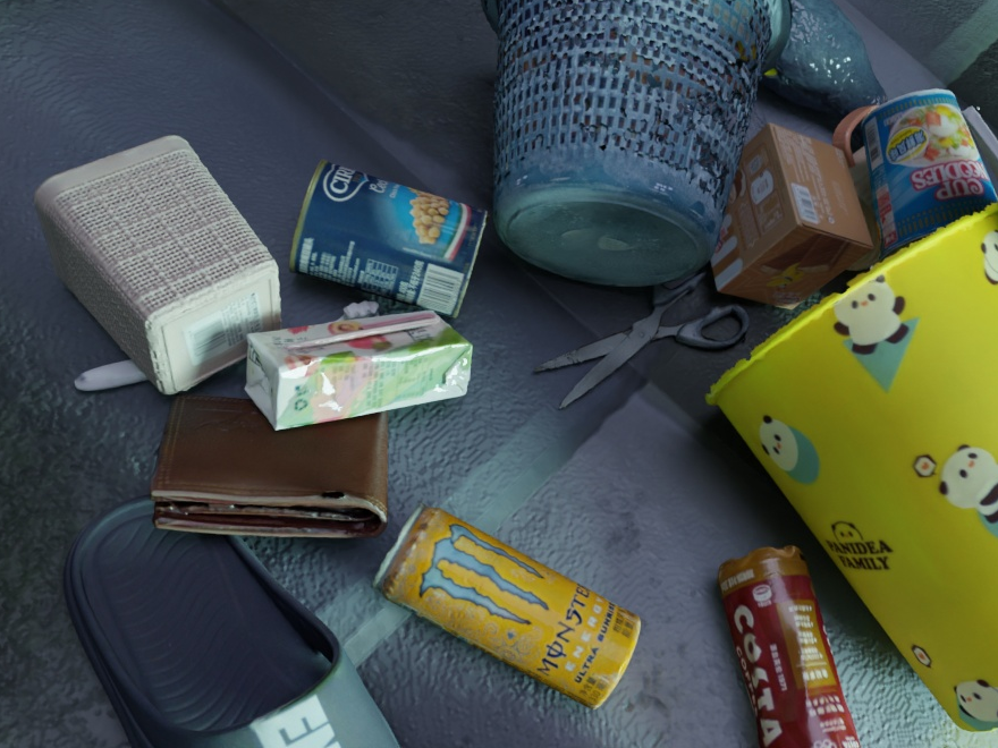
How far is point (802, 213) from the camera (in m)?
0.741
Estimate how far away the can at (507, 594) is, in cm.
59.1
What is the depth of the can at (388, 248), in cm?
67.6
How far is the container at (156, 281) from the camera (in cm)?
60.0
